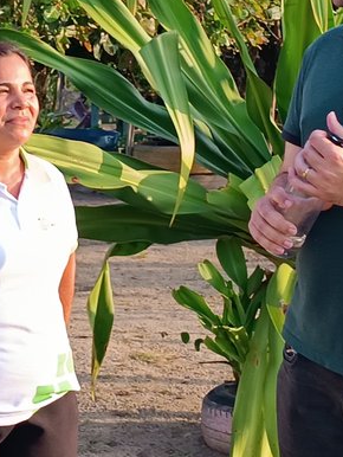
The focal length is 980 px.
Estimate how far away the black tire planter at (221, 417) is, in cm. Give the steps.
Opposite edges: (225, 381), (217, 452)
True size ≈ 27.7 cm
Size in the image = √((225 - 217)² + (452 - 381)²) = 71 px
Distance = focal length × true size / size in the image = 980 × 27.7 / 71 = 382.3 cm
